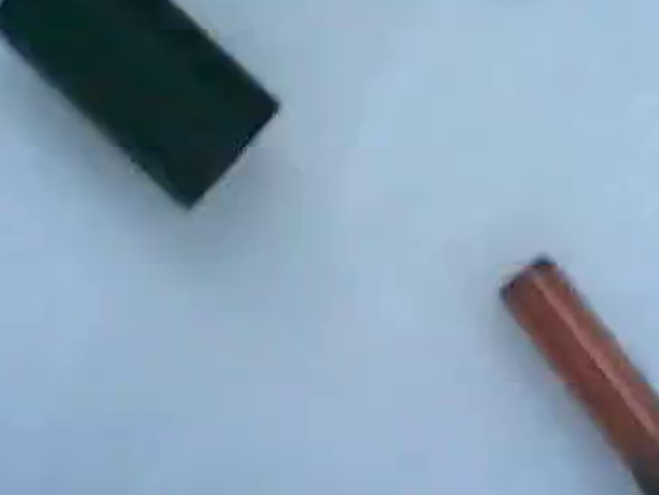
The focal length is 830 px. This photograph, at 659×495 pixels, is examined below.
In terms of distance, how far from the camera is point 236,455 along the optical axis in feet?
0.87

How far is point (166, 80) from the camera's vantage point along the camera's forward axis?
0.21 metres

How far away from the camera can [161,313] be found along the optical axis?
0.26 m

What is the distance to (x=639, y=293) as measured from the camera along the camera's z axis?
0.27m

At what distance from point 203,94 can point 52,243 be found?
0.263 ft

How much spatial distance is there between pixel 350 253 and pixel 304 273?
0.02 metres

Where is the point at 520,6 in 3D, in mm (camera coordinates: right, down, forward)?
(58, -73, 256)

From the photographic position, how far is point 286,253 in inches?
10.21

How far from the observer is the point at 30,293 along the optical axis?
0.26 metres

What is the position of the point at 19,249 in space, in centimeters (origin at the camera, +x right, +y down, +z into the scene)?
(-9.6, 0.1, 25.4)

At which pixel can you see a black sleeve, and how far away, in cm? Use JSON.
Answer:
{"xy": [131, 96], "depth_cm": 20.7}

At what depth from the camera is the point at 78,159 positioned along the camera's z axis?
0.25 meters

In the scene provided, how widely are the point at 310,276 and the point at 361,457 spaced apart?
0.191ft

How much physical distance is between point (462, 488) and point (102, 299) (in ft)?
0.41

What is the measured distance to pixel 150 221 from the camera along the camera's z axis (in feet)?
0.84
